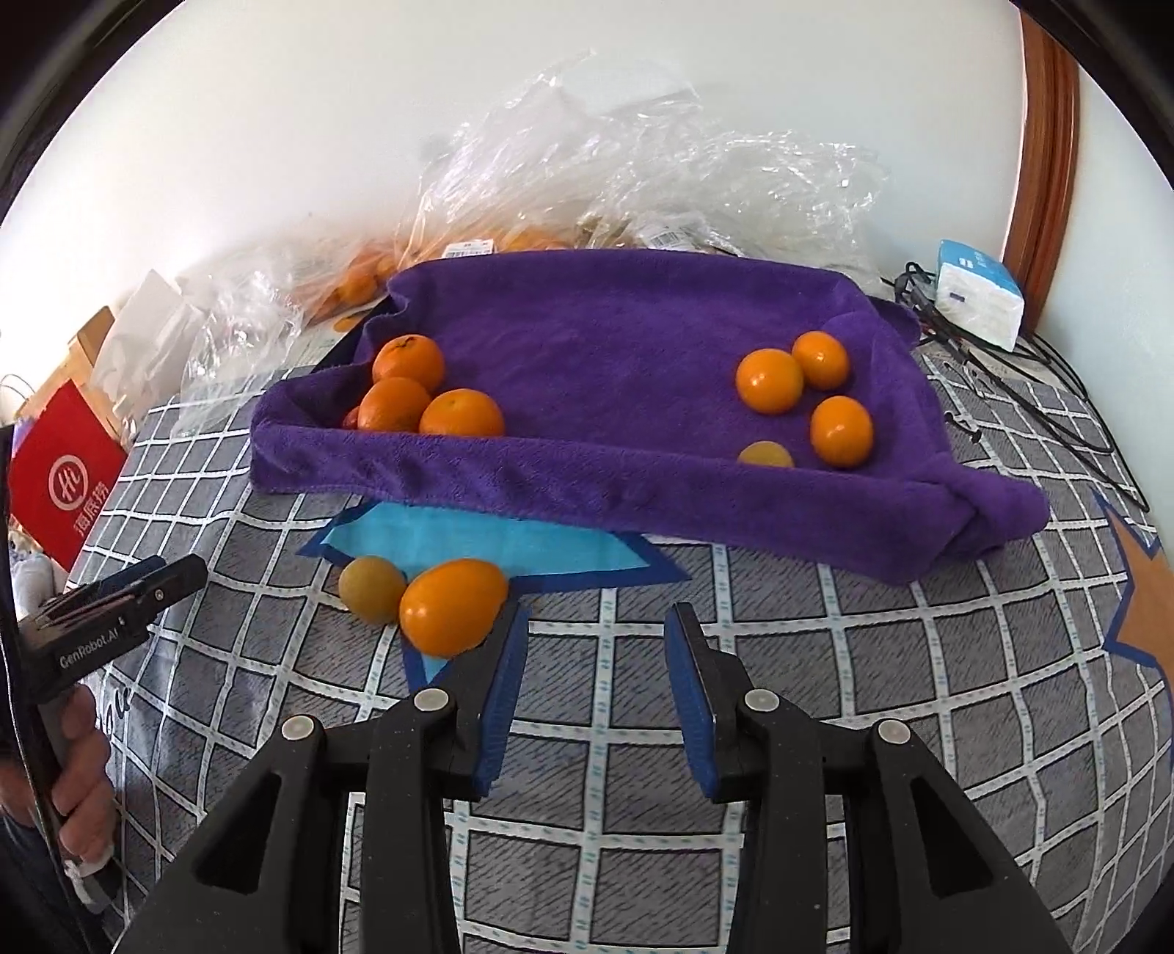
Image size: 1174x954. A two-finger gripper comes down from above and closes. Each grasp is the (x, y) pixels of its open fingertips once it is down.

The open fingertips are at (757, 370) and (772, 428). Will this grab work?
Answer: Yes

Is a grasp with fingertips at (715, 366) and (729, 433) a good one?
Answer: No

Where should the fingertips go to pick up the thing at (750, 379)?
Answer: [[720, 386], [812, 403]]

